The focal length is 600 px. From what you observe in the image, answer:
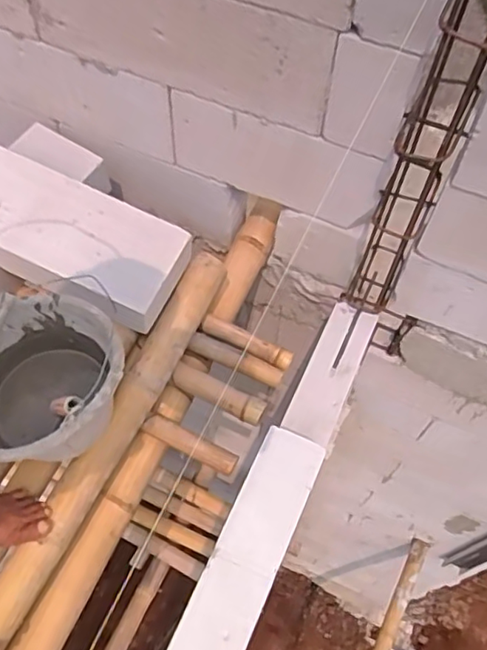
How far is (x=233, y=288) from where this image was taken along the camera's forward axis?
4.842 ft

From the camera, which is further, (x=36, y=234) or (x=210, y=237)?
(x=210, y=237)

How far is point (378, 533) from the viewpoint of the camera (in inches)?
105.34

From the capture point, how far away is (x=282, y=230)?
54.61 inches

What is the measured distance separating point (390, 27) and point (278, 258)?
618 mm

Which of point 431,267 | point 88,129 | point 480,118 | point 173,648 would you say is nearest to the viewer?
point 173,648

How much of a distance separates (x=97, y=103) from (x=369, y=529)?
218.4cm

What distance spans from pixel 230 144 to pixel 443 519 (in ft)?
5.504

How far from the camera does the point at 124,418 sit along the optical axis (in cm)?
109.1

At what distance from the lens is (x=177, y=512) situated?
2575 mm

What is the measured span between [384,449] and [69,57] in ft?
4.847

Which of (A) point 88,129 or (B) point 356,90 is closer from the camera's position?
(B) point 356,90

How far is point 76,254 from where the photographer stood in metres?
1.124

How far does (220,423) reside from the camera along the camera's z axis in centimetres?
242.5

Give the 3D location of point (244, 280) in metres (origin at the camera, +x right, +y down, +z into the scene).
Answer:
(0.000, -0.101, 1.456)

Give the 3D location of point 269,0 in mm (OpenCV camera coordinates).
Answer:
(38, -495, 971)

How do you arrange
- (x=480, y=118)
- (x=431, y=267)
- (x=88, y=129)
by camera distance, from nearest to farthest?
(x=480, y=118) < (x=431, y=267) < (x=88, y=129)

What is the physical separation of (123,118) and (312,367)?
0.671 metres

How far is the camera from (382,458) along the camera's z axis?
80.91 inches

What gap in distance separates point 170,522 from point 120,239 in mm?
1770

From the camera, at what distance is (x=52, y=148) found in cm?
138.2

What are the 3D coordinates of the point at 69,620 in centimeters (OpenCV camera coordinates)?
(-31.7, 54.0, 103.3)

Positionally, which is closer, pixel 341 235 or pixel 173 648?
pixel 173 648
